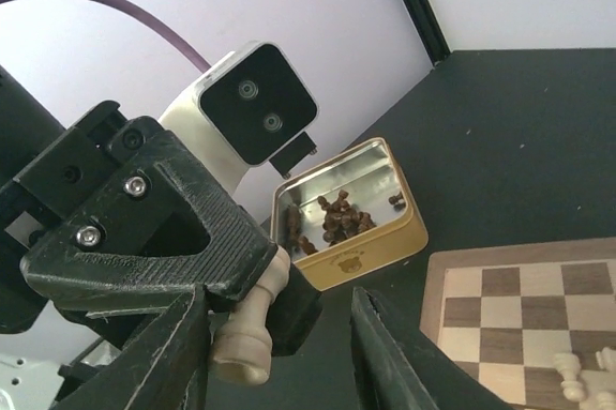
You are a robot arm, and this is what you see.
Operator: To center the pawn at 567,362 on the gripper's axis, what sideways and vertical motion is required in millimetres?
Robot: Aligning the claw with the pawn at 567,362 in the tool frame takes 196 mm right and 168 mm down.
Operator: whats the distance gripper tips -> the board at 505,308
Give it in millimetres.
Robot: The Euclidean distance from the gripper fingertips to the board at 505,308 is 324 mm.
Operator: Along the line the hand is pointing, how far ahead of the fingertips does the pawn at 567,362 lie in millimetres?
Robot: The forward offset of the pawn at 567,362 from the gripper's fingertips along the gripper's pointing direction is 126 mm.
